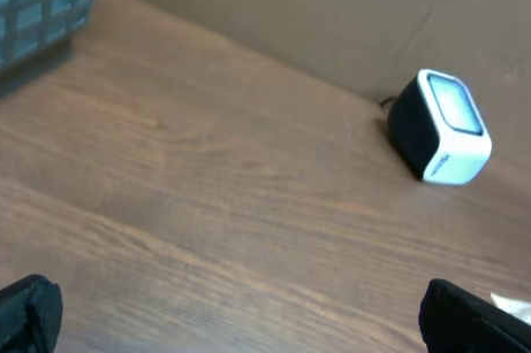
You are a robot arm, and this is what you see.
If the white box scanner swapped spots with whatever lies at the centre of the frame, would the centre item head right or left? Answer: Right.
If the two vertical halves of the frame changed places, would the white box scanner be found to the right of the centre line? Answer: No.
